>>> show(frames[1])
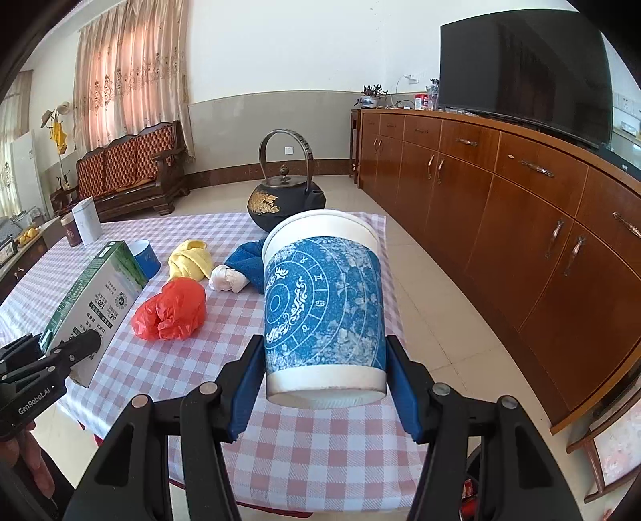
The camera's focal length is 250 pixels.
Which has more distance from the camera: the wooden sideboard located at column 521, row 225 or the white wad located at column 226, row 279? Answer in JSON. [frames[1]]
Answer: {"answer": "wooden sideboard"}
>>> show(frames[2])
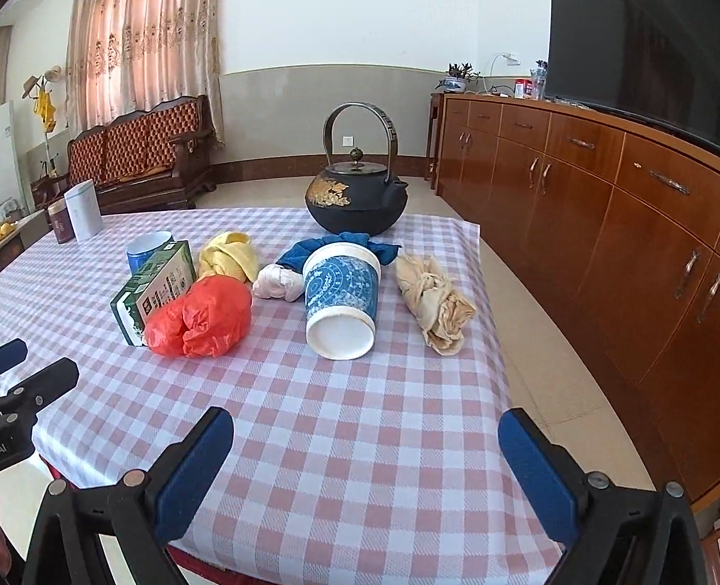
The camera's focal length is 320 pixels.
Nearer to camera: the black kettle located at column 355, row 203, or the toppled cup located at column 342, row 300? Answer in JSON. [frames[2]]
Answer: {"answer": "toppled cup"}
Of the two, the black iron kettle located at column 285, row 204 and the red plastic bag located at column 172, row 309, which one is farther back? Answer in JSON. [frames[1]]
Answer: {"answer": "black iron kettle"}
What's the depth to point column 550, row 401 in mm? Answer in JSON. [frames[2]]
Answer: {"answer_mm": 738}
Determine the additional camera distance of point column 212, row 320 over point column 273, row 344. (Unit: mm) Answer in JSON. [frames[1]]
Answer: {"answer_mm": 183}
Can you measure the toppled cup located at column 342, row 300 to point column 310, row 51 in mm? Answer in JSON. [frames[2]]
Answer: {"answer_mm": 2647}
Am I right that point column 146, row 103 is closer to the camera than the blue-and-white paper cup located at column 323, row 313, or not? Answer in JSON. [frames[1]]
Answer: {"answer": false}
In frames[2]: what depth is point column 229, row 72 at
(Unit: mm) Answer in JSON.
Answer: {"answer_mm": 2012}
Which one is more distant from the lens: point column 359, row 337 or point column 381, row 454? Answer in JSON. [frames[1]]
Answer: {"answer": "point column 381, row 454"}
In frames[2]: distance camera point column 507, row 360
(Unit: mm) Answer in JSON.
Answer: {"answer_mm": 879}
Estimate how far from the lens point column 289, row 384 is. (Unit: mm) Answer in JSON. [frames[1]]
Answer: {"answer_mm": 86}
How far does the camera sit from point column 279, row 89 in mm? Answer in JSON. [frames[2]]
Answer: {"answer_mm": 2147}
